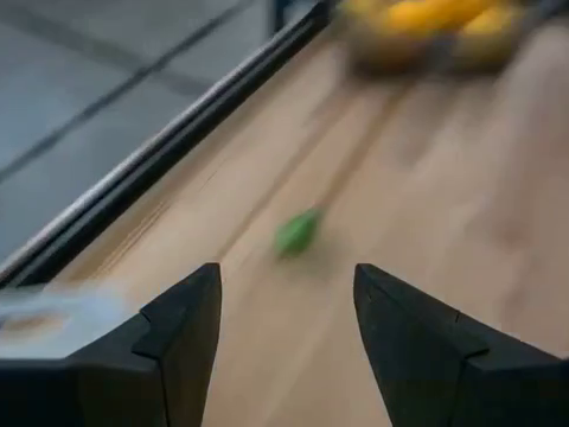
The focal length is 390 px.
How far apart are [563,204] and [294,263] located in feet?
0.705

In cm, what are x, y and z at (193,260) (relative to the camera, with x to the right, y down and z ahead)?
(-6.7, 3.5, 28.0)

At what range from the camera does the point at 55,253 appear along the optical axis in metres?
0.266

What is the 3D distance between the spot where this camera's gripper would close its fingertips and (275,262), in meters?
0.170

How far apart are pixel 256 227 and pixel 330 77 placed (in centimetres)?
21.1

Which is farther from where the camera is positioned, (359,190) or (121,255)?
(359,190)

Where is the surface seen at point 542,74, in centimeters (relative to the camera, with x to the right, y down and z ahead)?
(26.7, -14.5, 41.7)

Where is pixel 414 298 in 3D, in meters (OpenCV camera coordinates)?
(0.027, 0.018, 0.083)

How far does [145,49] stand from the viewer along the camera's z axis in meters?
2.151

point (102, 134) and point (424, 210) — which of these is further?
point (102, 134)

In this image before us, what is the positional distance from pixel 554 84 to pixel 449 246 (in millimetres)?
246

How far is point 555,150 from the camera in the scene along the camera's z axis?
1.139ft

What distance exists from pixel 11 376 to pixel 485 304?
10.97 inches

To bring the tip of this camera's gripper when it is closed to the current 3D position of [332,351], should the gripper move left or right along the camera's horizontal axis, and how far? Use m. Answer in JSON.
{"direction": "right", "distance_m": 0.027}

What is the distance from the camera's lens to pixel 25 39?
2.253m

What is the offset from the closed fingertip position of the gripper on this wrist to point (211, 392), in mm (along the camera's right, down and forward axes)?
(-46, 86, 114)

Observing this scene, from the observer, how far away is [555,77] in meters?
0.412

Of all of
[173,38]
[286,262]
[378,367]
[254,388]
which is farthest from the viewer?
[173,38]

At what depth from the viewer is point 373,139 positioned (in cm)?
35.9

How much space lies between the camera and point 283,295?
0.262 metres

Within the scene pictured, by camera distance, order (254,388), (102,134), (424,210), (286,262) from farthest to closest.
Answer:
1. (102,134)
2. (424,210)
3. (286,262)
4. (254,388)

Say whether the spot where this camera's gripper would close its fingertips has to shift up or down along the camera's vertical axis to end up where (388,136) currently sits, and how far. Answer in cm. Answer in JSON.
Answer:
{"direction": "up", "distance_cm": 9.0}

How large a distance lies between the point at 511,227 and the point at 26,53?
2691 millimetres

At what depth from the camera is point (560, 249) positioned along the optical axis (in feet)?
0.934

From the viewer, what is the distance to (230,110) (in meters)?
0.381

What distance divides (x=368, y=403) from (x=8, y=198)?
5.670ft

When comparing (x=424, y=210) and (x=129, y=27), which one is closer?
(x=424, y=210)
